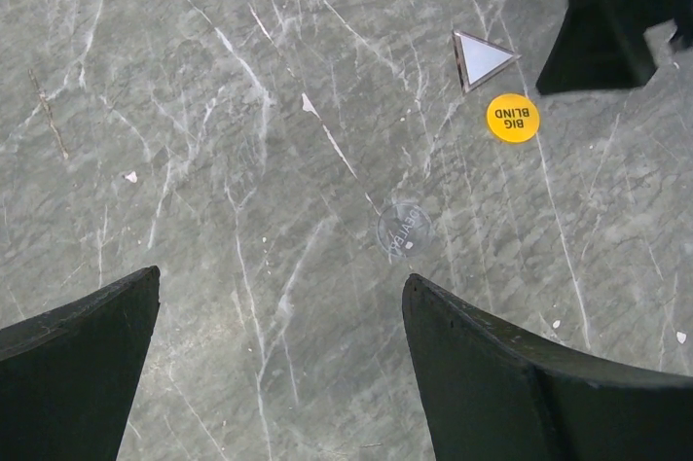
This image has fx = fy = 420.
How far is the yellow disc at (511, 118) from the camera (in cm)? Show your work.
Actual size ~ 5.0 cm
Edge pixels: (487, 118), (539, 118)
Size in the image = 539 - 487 = 52 px
Depth = focal length * actual size / size in the image = 420 * 5.0 / 52 = 40.4 cm
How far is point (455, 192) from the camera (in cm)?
38.4
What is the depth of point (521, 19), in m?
0.42
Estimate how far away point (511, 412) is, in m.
0.08
